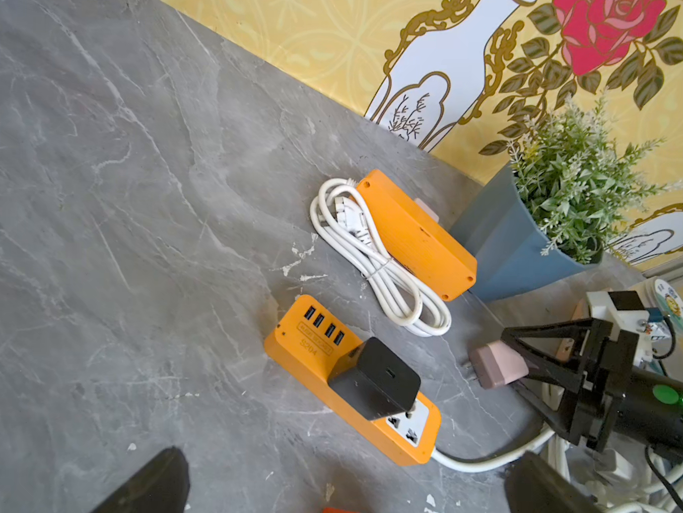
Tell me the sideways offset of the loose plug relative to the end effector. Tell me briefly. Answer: Estimate: 13.3 cm right.
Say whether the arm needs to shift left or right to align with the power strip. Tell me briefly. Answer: Going by the photo, left.
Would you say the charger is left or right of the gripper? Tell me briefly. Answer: Easy: right.
